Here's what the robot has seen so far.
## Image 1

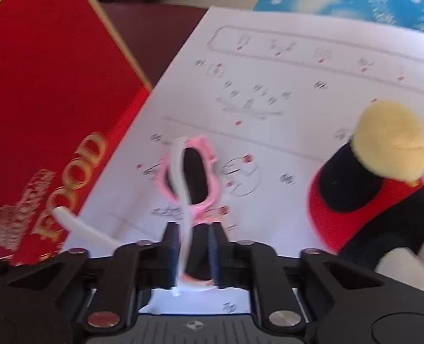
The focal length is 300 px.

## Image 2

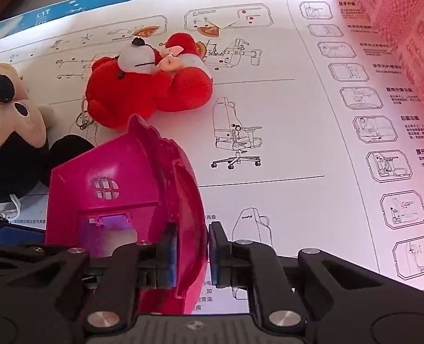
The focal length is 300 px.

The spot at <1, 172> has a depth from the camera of 177 millimeters.
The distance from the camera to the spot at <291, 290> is 68 millimeters.
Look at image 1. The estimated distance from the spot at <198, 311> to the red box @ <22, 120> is 198 millimeters.
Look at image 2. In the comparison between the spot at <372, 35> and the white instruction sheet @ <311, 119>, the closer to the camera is the white instruction sheet @ <311, 119>.
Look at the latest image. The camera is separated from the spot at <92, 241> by 176 millimeters.
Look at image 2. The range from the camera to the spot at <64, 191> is 168 millimeters.
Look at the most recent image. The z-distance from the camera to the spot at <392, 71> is 288 millimeters.
